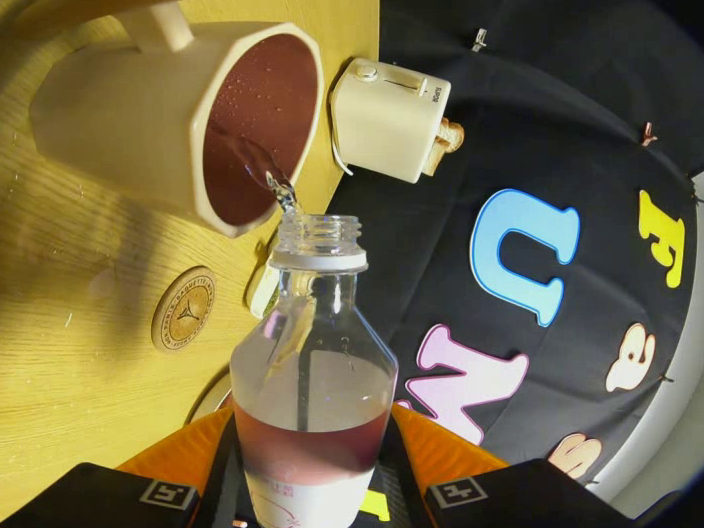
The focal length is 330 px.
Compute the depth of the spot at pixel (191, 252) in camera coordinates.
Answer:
The depth is 26.0 centimetres.
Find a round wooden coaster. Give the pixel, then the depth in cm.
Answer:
(184, 308), 26.1 centimetres
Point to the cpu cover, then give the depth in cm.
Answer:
No cpu cover in view, so I can't say.
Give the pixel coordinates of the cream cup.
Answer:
(167, 131)
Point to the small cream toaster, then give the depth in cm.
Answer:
(389, 120), 40.6 centimetres
